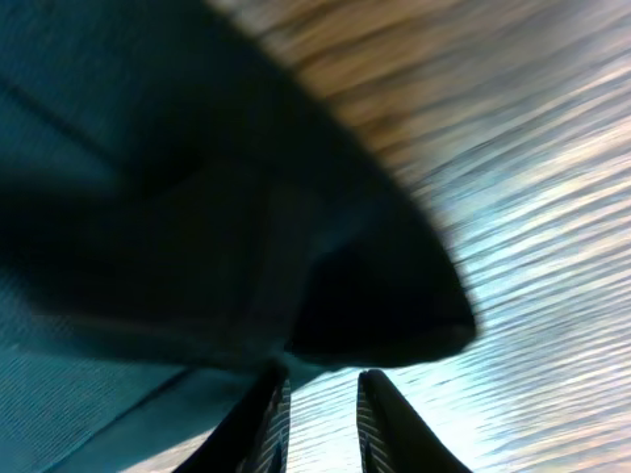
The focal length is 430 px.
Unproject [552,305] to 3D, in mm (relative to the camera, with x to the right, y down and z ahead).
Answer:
(54, 16, 96)

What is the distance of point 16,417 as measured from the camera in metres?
0.117

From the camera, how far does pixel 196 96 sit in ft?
0.235

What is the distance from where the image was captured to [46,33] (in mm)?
67

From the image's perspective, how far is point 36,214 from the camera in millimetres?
84

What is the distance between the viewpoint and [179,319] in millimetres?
95

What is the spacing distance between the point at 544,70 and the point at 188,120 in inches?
2.37

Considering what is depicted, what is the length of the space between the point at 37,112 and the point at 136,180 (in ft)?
0.063

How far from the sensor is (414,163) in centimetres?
7.8

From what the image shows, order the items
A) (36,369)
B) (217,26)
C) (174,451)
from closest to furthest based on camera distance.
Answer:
(217,26) < (36,369) < (174,451)

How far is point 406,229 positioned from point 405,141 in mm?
18

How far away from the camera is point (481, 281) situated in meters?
0.093

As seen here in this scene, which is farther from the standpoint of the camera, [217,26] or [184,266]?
[184,266]

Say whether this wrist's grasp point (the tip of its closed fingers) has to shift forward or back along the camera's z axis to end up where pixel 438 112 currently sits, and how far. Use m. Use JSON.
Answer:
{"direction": "back", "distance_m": 0.022}

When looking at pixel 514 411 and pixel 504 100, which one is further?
pixel 514 411

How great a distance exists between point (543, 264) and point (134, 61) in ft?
0.287

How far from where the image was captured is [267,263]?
0.289 feet

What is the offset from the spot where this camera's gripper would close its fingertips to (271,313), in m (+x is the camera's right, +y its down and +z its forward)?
(-0.011, -0.017, 0.000)

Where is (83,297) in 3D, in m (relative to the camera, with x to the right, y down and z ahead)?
(-0.050, 0.013, 0.093)

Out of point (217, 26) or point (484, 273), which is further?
point (484, 273)

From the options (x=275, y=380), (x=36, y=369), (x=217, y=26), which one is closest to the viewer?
(x=217, y=26)

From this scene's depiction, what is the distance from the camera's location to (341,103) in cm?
7.2

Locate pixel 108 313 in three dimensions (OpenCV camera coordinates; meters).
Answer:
(-0.046, 0.017, 0.095)

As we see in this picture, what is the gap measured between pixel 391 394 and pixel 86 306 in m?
0.068

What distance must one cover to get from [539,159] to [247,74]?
54mm

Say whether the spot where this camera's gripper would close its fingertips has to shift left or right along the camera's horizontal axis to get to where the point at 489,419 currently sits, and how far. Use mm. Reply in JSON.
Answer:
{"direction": "right", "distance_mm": 48}

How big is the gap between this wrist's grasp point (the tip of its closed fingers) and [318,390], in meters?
0.019
